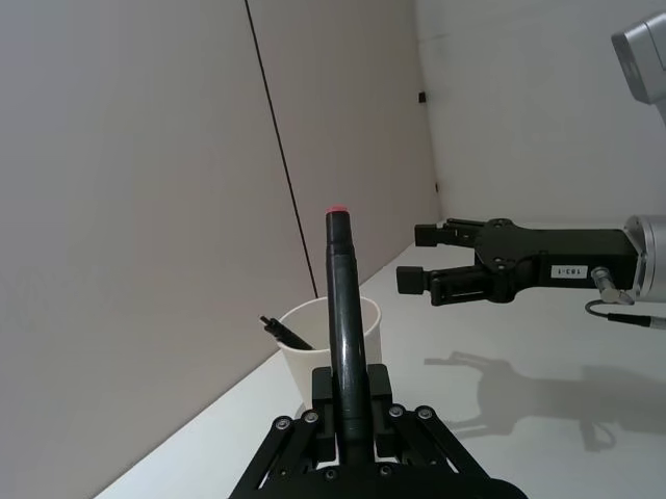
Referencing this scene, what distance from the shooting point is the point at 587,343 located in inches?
16.24

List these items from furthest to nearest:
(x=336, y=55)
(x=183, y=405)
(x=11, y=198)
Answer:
(x=336, y=55) → (x=183, y=405) → (x=11, y=198)

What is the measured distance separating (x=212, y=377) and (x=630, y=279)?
384 millimetres

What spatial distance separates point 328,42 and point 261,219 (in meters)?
0.264

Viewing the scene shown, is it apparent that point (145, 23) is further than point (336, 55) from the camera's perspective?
No

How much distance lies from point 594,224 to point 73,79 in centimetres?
71.7

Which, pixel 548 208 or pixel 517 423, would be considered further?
pixel 548 208

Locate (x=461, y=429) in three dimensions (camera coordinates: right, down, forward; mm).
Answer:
(106, 156, 341)

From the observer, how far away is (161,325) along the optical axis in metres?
0.388

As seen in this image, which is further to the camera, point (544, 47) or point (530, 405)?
point (544, 47)

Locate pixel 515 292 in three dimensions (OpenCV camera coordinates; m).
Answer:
(0.121, 0.033, 0.273)

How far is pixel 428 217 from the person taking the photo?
798 millimetres

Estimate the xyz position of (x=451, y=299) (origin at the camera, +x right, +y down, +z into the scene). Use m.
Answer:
(0.077, 0.037, 0.272)

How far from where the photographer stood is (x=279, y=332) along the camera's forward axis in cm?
31.3

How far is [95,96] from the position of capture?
0.333m

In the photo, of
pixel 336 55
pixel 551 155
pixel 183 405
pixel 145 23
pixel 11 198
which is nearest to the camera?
pixel 11 198

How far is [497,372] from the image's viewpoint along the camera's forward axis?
1.302 feet

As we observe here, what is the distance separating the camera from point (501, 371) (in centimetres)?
39.8

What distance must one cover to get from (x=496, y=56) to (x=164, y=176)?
0.554 metres

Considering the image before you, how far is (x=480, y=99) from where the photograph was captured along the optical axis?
69.5 centimetres

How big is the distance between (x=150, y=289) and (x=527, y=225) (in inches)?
24.51

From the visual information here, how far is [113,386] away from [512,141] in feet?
2.177

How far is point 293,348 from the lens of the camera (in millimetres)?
320
